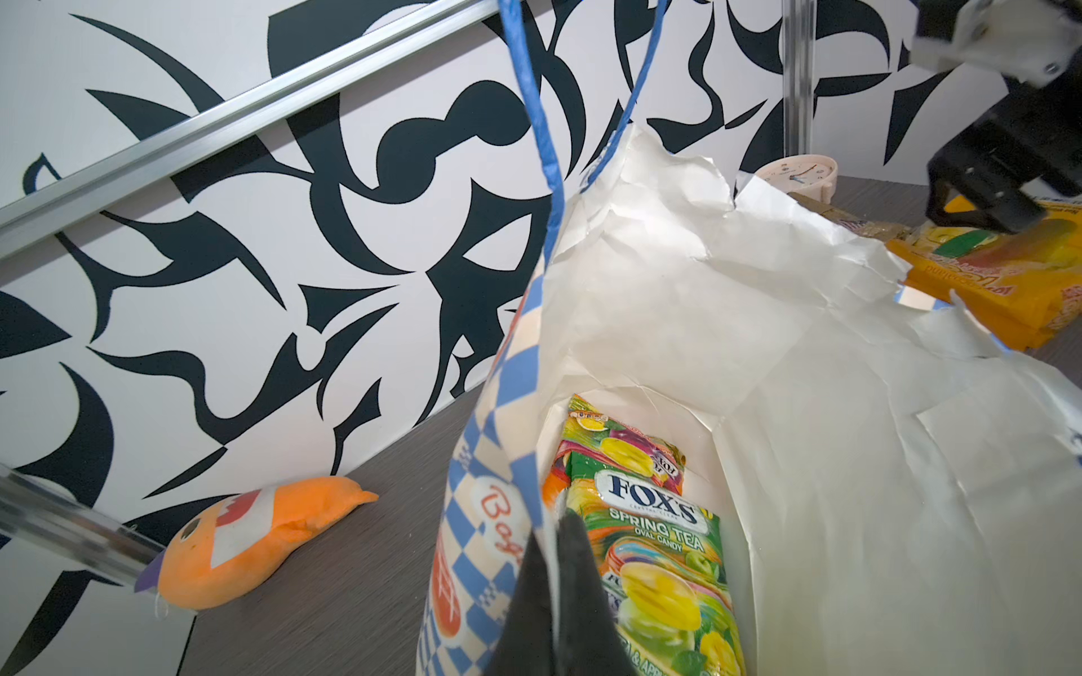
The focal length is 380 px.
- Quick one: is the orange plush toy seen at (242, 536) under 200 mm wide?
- yes
